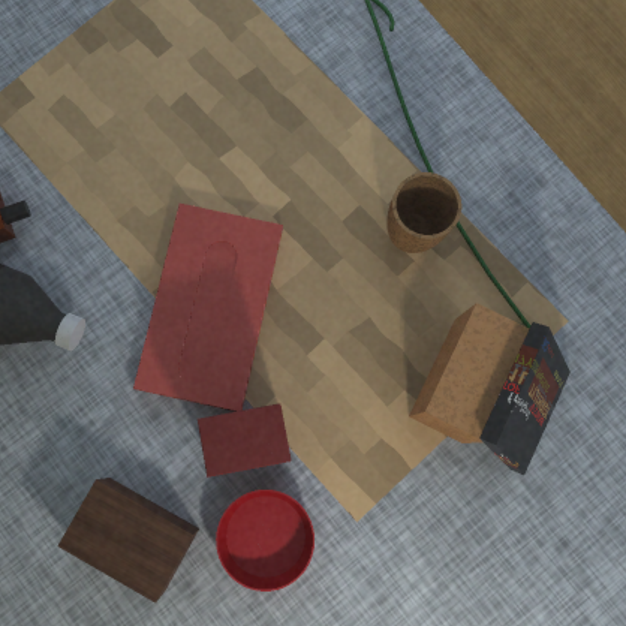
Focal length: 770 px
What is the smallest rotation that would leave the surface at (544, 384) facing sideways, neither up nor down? 31 degrees.
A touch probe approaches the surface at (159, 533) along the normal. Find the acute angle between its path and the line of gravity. 0 degrees.
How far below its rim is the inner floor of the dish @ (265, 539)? 0.03 metres.
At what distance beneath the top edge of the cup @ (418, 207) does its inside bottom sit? 0.08 metres.
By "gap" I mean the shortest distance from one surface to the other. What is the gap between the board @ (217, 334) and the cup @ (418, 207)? 0.09 metres.
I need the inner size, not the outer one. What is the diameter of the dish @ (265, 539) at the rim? 0.08 metres.
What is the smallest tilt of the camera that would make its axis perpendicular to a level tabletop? 11 degrees.
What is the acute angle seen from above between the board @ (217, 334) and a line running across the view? 78 degrees.
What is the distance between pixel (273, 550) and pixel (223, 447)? 0.14 metres.
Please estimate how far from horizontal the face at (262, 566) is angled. 0 degrees.
